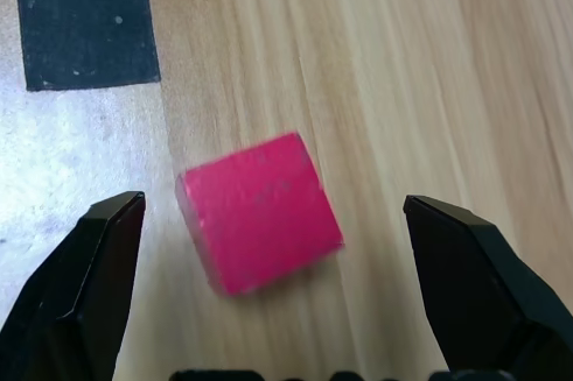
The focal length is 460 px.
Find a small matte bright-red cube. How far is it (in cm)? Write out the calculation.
Position in the image: (260, 211)
Endpoints: (233, 152), (284, 277)
Apparent size = √((284 − 233)² + (277 − 152)²) = 135 px
Physical size ≈ 4.0 cm
Distance = focal length × physical size ÷ apparent size = 460 × 4.0 ÷ 135 = 13.6 cm
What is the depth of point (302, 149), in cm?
14.0
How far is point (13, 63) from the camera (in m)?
0.17
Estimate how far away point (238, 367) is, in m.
0.17
